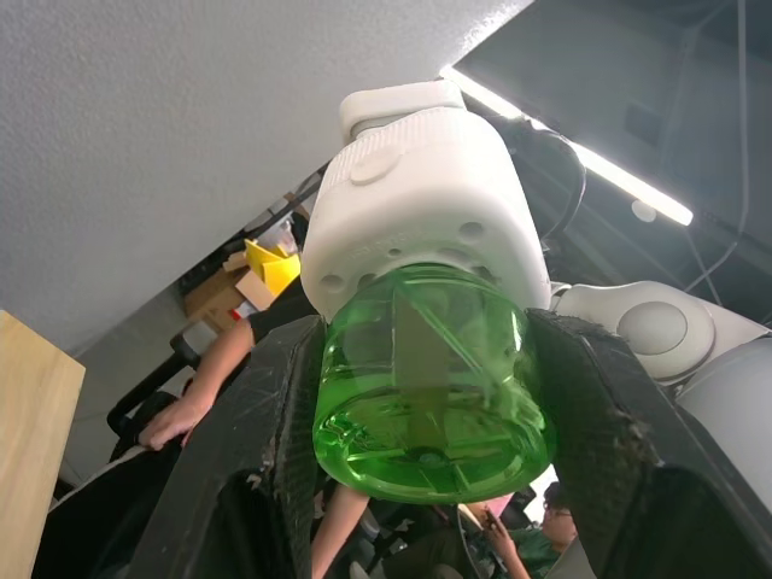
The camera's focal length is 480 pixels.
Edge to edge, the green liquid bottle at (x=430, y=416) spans 3.8 centimeters.
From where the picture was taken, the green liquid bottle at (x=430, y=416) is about 8.0 centimeters away.
